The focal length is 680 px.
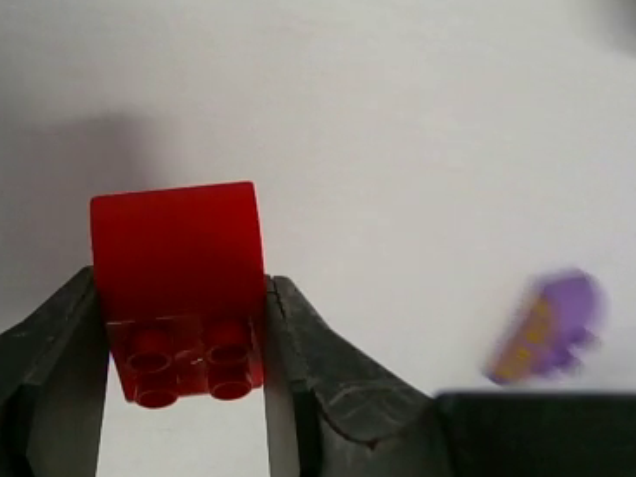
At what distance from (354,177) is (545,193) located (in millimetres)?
95

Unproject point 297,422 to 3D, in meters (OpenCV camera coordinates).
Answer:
(-0.003, 0.022, 0.083)

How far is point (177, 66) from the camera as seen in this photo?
15.0 centimetres

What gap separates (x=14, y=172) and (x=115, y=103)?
2.8cm

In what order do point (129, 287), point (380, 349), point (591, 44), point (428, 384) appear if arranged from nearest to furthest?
point (129, 287) < point (591, 44) < point (380, 349) < point (428, 384)

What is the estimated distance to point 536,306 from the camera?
0.325 metres

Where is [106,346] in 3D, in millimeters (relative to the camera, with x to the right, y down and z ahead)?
(-42, 21, 131)

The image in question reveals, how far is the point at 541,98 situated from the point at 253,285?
0.140 m

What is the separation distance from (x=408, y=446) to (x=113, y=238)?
91mm

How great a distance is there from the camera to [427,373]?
0.315 m

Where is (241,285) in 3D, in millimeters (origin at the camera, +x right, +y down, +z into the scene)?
(-15, 9, 128)

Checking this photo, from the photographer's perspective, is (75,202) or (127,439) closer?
(75,202)

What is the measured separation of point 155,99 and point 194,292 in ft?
0.168

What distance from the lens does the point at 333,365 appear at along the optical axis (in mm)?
94

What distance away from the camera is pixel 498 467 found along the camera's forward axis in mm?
36

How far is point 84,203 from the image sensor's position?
0.160 metres

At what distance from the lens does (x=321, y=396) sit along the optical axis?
8.2cm

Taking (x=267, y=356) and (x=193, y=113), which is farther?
(x=193, y=113)

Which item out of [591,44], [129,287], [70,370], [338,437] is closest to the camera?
[338,437]

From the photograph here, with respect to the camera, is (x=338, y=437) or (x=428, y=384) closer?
(x=338, y=437)

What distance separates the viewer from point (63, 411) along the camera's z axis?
0.312ft

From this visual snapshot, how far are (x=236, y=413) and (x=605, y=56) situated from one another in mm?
176

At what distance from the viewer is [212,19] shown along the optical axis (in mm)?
147
